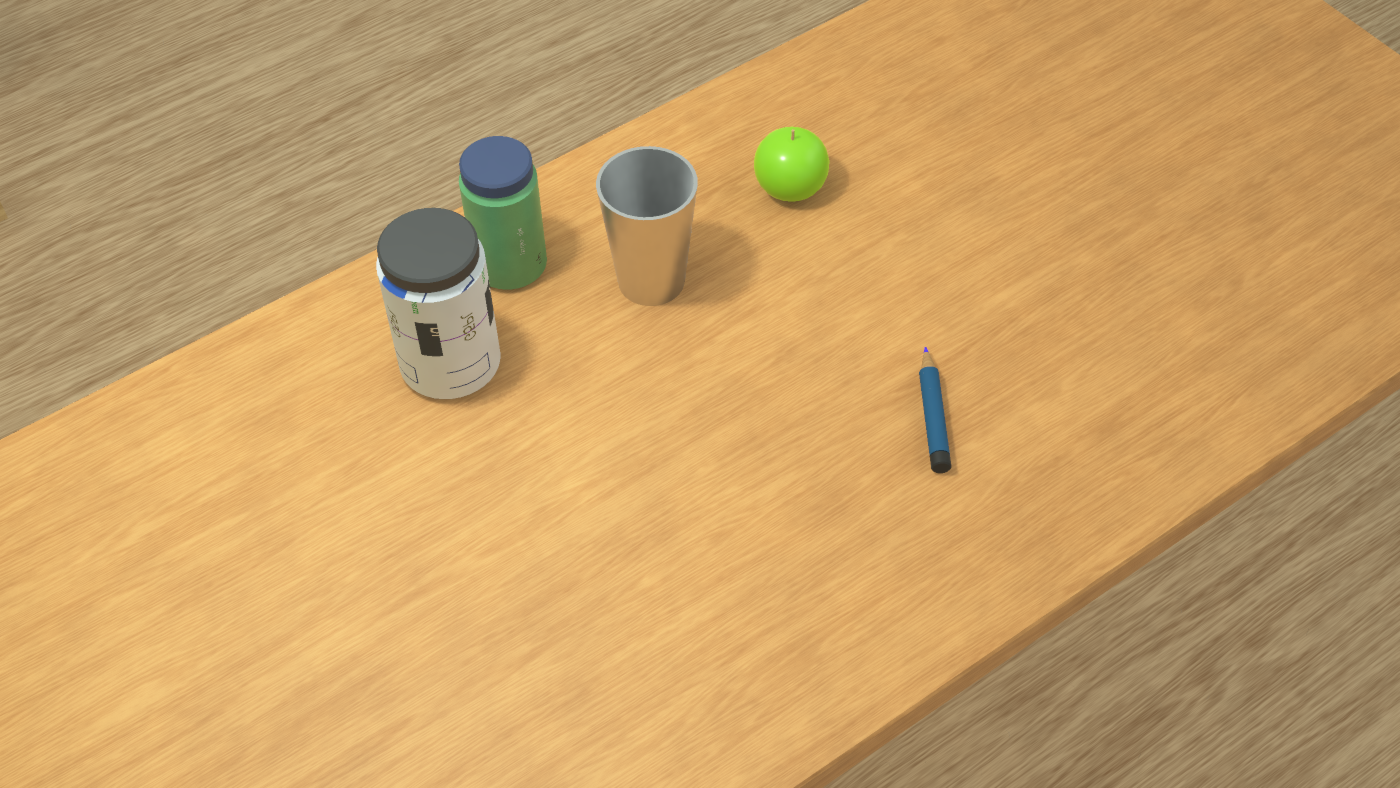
camera range to the cup at column 648, row 240: 1.37 m.
estimated depth of the marker at column 934, row 415: 1.36 m.
distance from camera to the point at column 315, row 677: 1.25 m.
